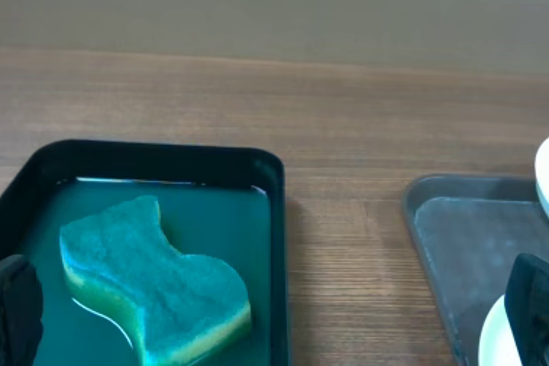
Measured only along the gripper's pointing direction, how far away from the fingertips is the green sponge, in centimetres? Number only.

11.7

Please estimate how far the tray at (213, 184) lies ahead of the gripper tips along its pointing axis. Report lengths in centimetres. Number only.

24.6

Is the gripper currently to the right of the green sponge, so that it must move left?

Yes

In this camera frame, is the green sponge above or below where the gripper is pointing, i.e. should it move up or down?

down

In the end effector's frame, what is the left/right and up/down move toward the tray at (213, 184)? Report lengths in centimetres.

4.9 left, then 14.5 down

